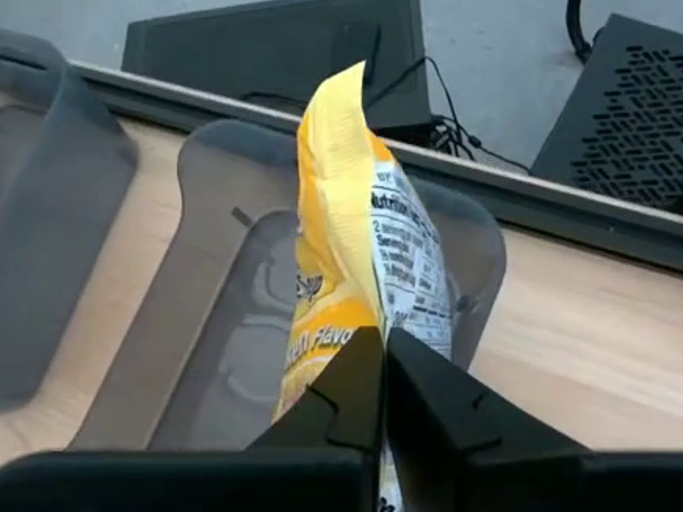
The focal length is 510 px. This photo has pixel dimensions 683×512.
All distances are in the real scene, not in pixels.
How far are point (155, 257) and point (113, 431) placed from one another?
0.097 m

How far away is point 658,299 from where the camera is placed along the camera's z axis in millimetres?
245

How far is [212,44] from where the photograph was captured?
2.444 ft

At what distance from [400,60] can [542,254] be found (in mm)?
513

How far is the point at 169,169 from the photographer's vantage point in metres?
0.302

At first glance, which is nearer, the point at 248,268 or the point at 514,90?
the point at 248,268

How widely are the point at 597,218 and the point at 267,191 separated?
0.567 feet

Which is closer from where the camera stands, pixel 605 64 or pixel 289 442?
pixel 289 442

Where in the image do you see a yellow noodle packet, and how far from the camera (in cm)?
(351,273), 11.5 cm

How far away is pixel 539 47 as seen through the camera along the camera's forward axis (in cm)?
119.7

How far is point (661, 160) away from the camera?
540 mm

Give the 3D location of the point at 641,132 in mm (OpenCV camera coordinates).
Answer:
(323, -133, 550)

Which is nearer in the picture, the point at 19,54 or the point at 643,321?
the point at 643,321

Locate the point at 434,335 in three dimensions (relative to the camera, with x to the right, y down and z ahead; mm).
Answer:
(23, 20, 127)

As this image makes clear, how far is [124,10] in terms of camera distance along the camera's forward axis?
4.539 ft

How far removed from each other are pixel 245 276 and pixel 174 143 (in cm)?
9.7

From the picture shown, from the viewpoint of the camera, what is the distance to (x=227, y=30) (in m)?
0.748

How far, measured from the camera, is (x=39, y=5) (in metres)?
1.445
